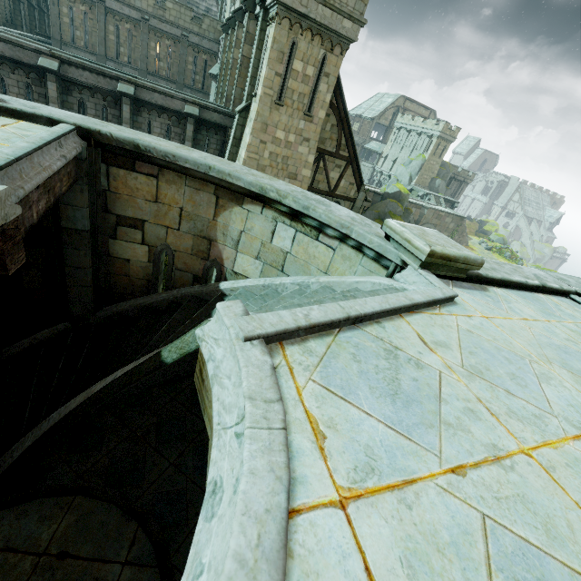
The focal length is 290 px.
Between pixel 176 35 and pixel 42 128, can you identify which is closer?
pixel 42 128

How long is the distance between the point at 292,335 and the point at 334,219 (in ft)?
9.17

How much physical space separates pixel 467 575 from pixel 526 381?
1723 millimetres

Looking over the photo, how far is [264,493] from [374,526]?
43 cm

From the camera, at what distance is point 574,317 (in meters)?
4.07

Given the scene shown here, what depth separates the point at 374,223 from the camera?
453 cm

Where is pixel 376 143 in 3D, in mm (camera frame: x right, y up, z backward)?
(18992, 32458, -64312)

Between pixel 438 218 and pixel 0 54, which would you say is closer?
pixel 0 54

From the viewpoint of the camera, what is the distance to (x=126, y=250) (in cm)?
534

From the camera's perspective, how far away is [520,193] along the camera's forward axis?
7812 cm

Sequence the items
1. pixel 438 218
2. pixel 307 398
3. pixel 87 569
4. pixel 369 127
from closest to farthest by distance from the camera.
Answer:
pixel 307 398 → pixel 87 569 → pixel 438 218 → pixel 369 127

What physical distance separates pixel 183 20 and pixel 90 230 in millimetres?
31436

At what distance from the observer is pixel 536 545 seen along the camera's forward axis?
3.87 feet

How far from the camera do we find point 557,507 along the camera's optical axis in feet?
4.47

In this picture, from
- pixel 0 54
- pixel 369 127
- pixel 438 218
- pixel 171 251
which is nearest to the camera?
pixel 171 251

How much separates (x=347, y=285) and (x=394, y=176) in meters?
59.2

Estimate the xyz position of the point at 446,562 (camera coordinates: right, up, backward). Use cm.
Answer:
(55, -96, -103)

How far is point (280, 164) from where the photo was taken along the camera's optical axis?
15641 mm

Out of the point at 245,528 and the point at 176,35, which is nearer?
the point at 245,528

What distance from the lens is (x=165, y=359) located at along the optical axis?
2789 mm

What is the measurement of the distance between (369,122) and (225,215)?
72.5 m

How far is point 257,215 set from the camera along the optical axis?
484 cm

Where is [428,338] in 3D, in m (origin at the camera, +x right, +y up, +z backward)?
(1.11, -0.38, -2.32)
